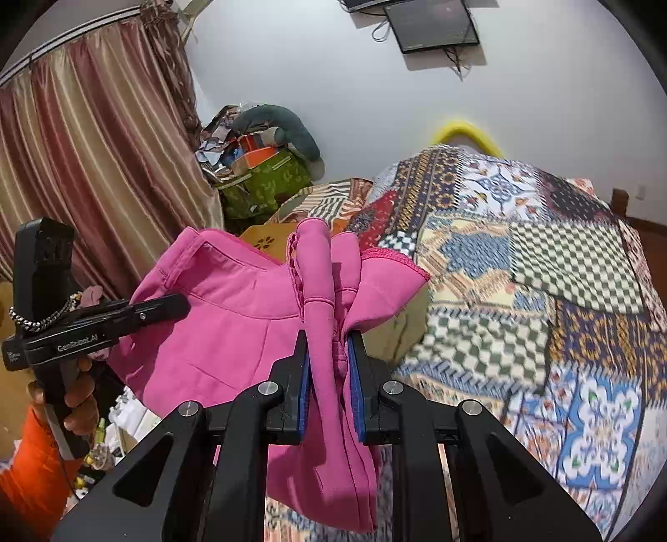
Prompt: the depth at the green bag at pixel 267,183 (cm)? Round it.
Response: about 138 cm

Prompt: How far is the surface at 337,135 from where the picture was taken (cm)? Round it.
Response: about 141 cm

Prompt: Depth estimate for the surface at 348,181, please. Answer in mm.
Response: about 951 mm

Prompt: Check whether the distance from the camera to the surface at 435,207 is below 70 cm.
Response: yes

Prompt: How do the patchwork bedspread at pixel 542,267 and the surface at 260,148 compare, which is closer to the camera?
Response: the patchwork bedspread at pixel 542,267

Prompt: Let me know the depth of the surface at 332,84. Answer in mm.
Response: about 1162 mm

